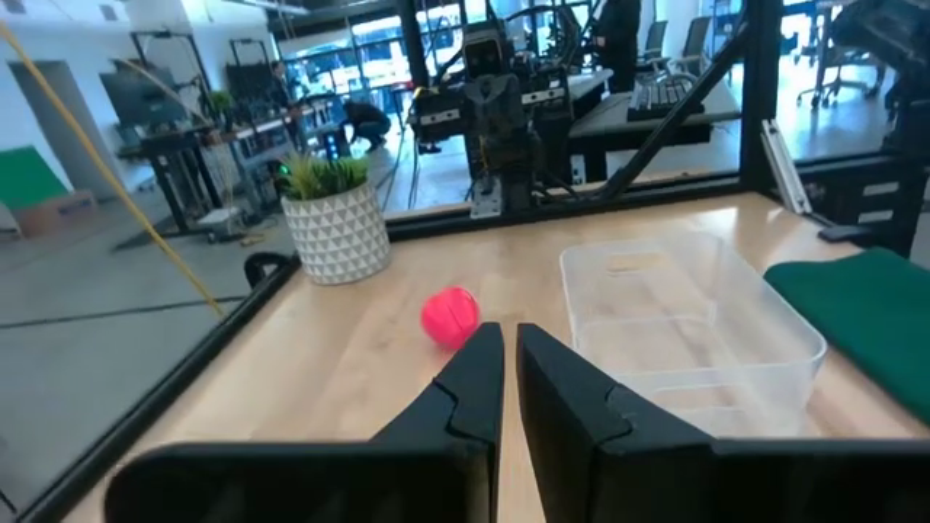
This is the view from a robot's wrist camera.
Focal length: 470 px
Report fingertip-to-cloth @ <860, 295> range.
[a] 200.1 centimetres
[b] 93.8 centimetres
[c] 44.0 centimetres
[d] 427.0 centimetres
c
